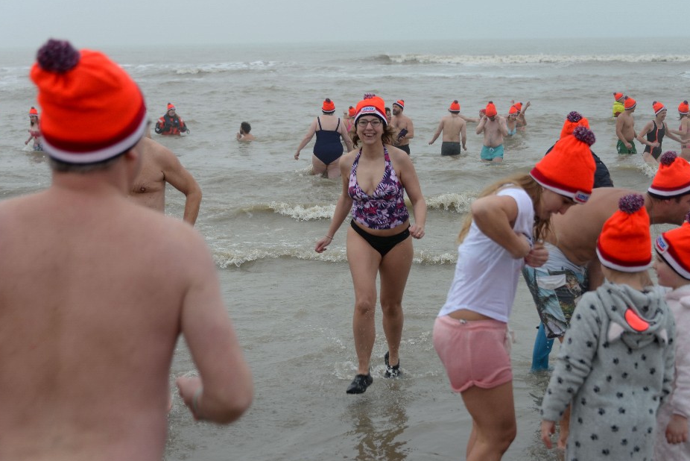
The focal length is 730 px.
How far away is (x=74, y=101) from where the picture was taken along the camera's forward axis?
1670mm

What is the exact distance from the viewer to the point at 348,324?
6.93 metres

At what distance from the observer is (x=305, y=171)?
54.0ft

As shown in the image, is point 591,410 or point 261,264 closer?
point 591,410

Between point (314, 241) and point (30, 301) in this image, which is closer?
point (30, 301)

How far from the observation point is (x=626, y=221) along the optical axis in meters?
3.06

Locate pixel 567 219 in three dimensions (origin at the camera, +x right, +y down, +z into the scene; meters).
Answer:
(1.29, -0.06, 4.21)

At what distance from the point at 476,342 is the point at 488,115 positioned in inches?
548

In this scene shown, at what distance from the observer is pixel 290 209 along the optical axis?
12236mm

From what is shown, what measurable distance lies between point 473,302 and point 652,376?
0.81 meters

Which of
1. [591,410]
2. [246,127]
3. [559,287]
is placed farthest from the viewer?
[246,127]

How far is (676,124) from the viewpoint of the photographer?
23.6 meters

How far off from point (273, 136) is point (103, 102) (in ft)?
68.5

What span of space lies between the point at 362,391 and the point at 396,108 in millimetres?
10676

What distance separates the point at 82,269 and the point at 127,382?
29 cm

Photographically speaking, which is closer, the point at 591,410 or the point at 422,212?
the point at 591,410

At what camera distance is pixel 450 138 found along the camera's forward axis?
58.4 feet

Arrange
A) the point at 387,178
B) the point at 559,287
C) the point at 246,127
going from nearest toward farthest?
1. the point at 559,287
2. the point at 387,178
3. the point at 246,127

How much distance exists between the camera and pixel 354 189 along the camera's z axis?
17.4 feet

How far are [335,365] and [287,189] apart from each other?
30.0ft

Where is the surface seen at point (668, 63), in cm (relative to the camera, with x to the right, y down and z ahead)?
(2748, -1420, 6112)

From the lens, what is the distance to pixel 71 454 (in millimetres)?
1737

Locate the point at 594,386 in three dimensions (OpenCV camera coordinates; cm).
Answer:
(103, 64, 298)
